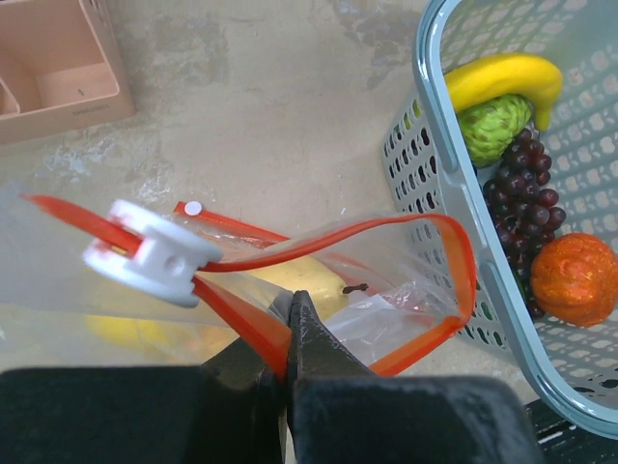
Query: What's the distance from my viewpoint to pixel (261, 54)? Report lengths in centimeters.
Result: 39.7
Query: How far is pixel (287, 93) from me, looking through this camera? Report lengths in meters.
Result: 0.395
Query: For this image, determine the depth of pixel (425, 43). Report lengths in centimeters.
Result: 22.8
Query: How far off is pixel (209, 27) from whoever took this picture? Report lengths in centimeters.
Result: 39.4
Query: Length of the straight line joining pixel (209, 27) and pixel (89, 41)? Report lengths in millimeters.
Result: 117
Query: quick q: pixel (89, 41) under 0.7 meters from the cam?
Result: yep
